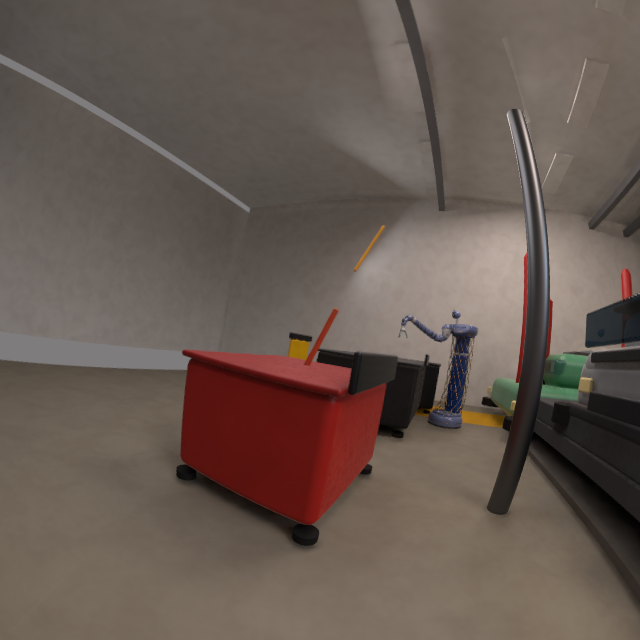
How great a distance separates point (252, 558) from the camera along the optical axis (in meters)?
0.987

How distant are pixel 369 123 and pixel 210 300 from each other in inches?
298.44

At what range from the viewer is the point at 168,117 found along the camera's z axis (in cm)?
507.9

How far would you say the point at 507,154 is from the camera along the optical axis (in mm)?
4707

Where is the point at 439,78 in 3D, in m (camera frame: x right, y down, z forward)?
(2.040, -4.123, 3.389)

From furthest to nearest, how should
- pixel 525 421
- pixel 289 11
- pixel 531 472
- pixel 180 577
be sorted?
pixel 289 11 > pixel 531 472 > pixel 525 421 > pixel 180 577

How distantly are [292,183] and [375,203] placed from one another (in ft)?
8.655

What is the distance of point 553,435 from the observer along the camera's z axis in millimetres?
2170

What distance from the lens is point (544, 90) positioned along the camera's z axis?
2.672m

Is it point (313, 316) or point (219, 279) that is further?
point (219, 279)

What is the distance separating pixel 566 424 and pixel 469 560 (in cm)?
193.2

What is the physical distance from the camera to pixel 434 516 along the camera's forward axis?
1512 mm

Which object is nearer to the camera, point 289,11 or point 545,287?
point 545,287

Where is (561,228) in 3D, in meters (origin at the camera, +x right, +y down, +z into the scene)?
(6.835, -2.590, 5.837)

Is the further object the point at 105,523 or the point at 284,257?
the point at 284,257

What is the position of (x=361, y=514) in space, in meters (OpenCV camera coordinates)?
(0.265, 1.240, 1.534)

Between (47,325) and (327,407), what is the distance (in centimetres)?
722.0

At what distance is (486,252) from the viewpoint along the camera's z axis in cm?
676.8

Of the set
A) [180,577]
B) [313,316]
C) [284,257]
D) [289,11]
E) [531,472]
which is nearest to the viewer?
[180,577]

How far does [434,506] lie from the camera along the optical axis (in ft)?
5.417

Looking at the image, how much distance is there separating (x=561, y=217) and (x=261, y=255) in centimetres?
983.9

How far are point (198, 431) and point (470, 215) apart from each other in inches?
326.45

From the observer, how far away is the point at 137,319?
23.114 ft
